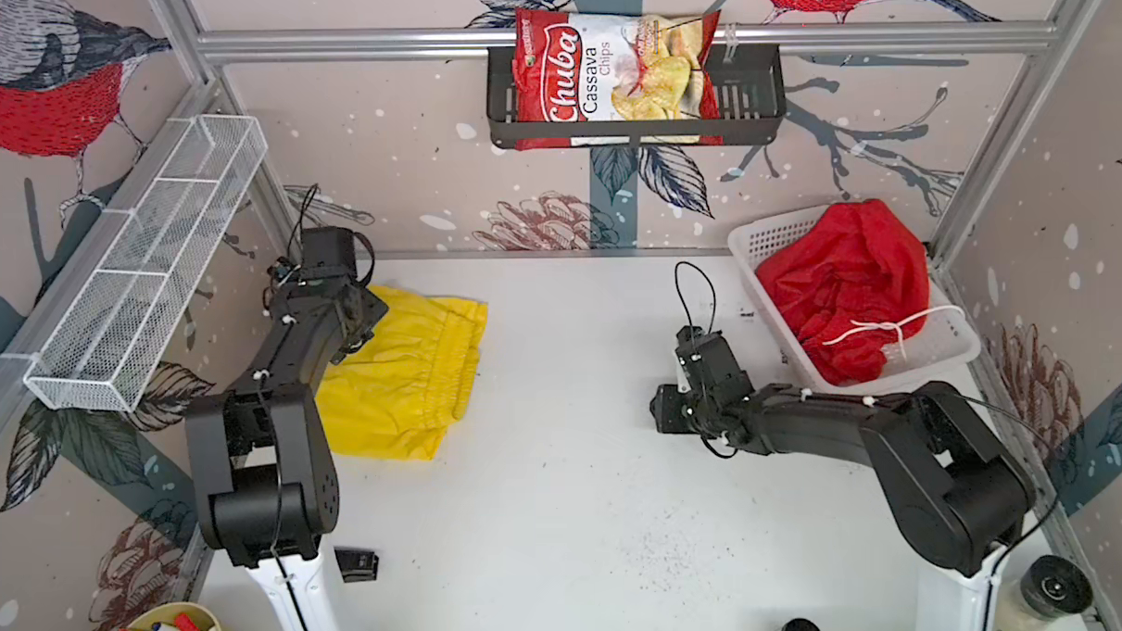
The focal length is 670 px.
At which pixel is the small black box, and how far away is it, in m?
(360, 564), 0.843 m
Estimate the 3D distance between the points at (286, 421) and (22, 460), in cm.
37.3
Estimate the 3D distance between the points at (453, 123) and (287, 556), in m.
0.74
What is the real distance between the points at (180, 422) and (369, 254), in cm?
37.9
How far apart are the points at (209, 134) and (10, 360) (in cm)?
42.8
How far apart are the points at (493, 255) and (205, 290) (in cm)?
48.7
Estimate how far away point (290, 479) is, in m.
0.53
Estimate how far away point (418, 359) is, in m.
1.05
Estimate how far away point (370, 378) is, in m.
1.01
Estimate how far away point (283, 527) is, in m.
0.53
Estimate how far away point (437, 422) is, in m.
0.98
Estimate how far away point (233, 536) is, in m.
0.52
